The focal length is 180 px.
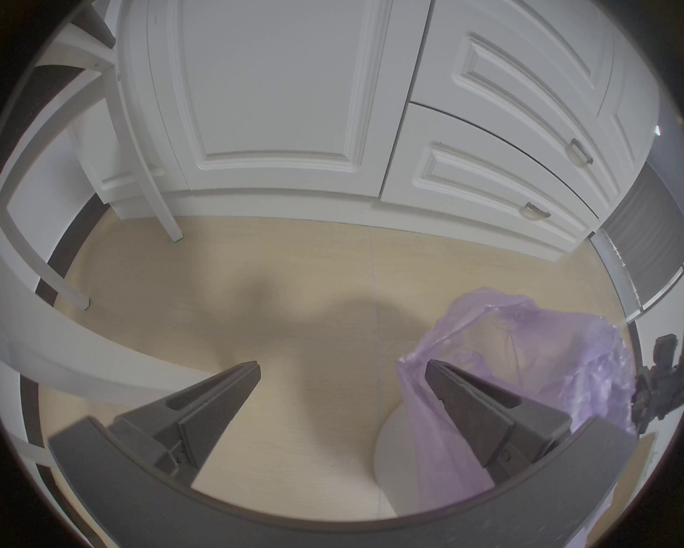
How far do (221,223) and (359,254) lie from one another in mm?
327

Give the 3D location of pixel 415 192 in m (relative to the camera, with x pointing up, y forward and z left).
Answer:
(0.156, 0.320, -0.140)

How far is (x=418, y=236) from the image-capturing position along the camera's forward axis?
0.422m

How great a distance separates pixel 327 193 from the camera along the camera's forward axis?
0.343m

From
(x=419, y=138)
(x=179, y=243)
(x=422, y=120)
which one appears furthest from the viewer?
(x=179, y=243)

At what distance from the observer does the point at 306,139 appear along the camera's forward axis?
9.78 inches

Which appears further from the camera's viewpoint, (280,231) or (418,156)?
(280,231)

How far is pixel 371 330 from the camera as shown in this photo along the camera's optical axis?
0.942ft

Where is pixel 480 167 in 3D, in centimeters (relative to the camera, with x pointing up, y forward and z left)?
(19.5, 25.8, -25.4)

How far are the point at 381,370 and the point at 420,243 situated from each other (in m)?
0.293

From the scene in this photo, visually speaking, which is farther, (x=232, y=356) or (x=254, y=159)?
(x=254, y=159)

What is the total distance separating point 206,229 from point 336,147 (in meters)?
0.339

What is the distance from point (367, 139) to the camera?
9.71 inches

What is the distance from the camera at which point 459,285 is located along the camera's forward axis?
0.357 meters

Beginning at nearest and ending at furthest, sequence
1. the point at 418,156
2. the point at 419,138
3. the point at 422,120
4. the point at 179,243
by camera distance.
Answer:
the point at 422,120 → the point at 419,138 → the point at 418,156 → the point at 179,243

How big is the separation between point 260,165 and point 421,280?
1.225ft

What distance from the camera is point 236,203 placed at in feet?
1.176

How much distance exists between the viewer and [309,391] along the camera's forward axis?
0.228 metres

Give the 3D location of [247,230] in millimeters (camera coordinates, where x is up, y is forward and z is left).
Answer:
(96, 374, 208)

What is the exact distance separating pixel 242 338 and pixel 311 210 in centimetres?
28.2

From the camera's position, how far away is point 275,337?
0.865ft

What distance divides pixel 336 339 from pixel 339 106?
1.124 feet
